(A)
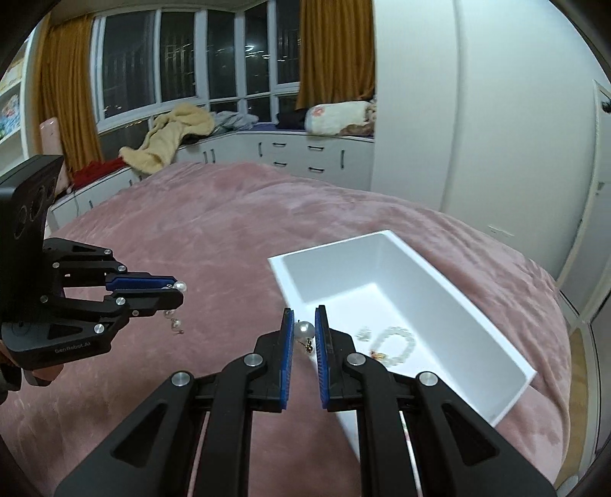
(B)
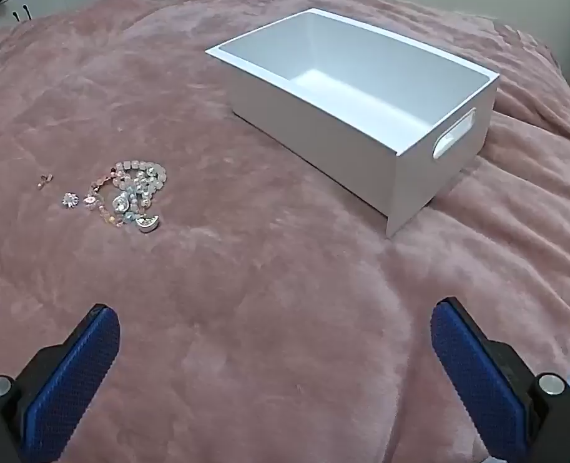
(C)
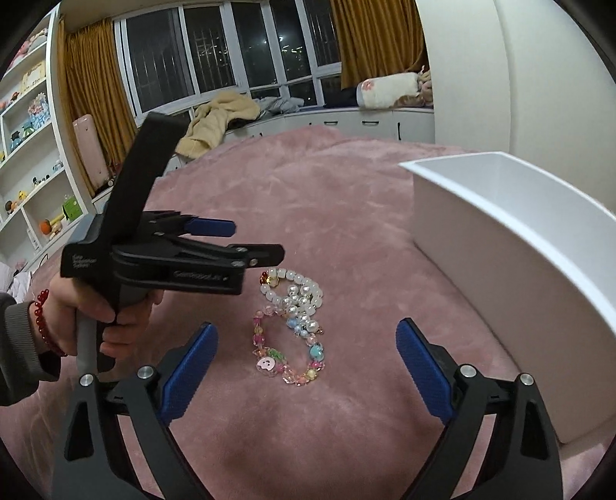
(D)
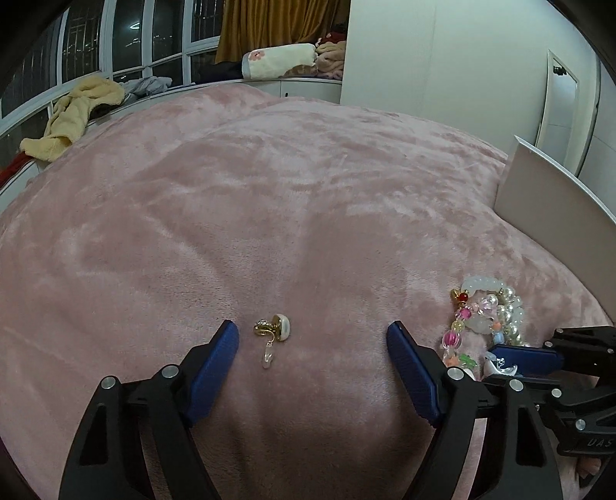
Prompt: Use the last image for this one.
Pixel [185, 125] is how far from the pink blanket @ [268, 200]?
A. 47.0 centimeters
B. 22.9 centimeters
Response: B

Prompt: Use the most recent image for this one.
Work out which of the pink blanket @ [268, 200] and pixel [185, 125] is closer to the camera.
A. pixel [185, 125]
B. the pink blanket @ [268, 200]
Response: B

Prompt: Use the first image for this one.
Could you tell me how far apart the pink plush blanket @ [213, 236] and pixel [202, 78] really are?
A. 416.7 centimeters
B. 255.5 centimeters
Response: B

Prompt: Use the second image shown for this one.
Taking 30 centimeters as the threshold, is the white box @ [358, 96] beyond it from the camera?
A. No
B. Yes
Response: B

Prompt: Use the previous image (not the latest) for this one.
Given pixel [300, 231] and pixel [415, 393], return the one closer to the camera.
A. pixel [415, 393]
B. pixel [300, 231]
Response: A

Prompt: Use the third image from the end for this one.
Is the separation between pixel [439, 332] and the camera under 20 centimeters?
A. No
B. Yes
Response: B

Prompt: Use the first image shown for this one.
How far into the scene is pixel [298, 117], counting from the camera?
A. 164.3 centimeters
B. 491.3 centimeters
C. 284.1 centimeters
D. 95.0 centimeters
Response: A

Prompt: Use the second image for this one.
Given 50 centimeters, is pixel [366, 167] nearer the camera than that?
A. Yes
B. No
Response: A

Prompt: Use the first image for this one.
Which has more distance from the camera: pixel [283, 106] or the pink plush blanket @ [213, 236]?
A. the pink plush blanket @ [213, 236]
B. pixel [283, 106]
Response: B

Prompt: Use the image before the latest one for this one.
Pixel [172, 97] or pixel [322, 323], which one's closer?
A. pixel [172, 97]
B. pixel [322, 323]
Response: B

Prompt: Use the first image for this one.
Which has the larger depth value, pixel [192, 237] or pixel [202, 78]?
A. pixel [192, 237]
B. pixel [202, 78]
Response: B

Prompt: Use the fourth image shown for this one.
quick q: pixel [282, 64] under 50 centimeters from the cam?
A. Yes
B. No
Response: B

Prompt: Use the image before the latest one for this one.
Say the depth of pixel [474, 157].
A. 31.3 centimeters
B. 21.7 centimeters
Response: B

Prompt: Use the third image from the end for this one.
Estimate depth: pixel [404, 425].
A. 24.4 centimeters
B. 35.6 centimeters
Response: A

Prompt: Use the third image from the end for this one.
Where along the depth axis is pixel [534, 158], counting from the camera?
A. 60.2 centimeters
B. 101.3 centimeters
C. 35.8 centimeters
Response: C

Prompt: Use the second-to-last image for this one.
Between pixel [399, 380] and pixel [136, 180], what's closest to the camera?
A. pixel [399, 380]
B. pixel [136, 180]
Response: B

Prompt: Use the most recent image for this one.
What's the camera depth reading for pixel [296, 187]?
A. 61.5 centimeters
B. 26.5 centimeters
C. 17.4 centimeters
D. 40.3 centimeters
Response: C

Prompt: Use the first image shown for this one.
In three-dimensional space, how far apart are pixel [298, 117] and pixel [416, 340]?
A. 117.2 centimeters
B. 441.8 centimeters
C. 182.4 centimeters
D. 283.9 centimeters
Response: C

